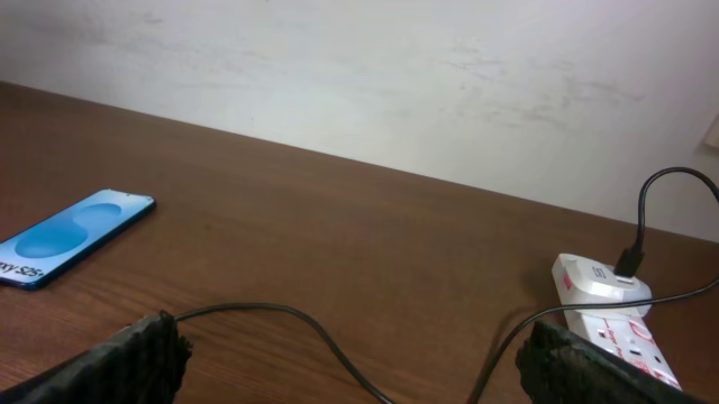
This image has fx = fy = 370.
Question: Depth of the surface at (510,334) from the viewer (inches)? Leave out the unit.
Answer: 13.2

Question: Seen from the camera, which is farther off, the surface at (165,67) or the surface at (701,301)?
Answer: surface at (165,67)

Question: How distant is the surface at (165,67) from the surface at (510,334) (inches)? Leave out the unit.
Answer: 27.4

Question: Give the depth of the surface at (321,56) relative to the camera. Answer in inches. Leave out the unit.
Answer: 23.1

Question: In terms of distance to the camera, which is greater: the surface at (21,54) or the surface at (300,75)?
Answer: surface at (21,54)

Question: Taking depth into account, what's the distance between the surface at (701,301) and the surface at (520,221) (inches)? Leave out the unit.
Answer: 8.5

